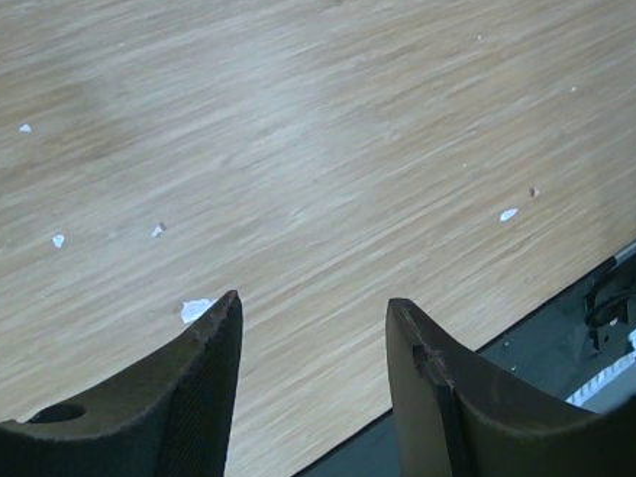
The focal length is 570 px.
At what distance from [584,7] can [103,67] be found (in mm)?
329

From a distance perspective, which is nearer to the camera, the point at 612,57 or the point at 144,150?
the point at 144,150

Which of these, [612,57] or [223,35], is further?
[612,57]

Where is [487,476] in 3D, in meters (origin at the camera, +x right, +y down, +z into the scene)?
(0.018, 0.025, 0.059)

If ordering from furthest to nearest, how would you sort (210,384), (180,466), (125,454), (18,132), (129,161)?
(129,161) > (18,132) > (210,384) > (180,466) > (125,454)

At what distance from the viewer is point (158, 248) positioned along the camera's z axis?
297 millimetres

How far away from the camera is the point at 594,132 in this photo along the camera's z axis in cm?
43.7

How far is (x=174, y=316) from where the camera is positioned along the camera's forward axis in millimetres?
312

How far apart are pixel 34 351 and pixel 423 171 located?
24.5cm

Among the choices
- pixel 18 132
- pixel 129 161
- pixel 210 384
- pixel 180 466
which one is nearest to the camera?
pixel 180 466

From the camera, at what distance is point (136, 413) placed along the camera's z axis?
71 millimetres

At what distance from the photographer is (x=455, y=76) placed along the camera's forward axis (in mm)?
358

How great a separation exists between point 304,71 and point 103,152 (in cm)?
11.4

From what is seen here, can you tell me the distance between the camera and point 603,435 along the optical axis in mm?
41

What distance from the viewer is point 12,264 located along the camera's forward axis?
266 millimetres

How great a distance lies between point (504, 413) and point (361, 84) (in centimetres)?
28.2

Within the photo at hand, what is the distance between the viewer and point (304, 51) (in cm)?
30.6

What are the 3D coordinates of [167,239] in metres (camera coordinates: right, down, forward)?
(-0.078, 0.001, 0.298)

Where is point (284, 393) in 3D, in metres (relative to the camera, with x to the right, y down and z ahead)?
(-0.021, 0.098, 0.361)

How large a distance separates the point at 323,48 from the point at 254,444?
0.243 metres

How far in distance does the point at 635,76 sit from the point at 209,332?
0.454 metres

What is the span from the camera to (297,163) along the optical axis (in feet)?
1.056
